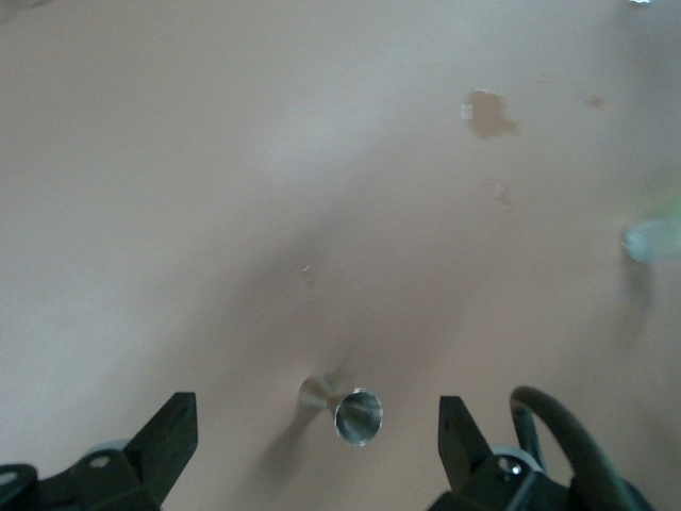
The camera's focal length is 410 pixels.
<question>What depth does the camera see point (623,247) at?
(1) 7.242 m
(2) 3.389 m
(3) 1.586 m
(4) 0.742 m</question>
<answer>4</answer>
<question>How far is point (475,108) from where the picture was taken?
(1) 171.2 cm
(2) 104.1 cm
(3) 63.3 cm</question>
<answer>3</answer>
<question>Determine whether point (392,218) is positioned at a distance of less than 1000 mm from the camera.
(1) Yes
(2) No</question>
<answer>1</answer>
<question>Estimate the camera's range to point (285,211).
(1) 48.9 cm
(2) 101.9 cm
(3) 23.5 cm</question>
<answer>1</answer>
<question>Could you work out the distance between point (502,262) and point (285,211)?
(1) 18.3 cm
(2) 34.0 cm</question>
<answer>2</answer>
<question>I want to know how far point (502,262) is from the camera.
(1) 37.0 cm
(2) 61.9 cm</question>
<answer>2</answer>
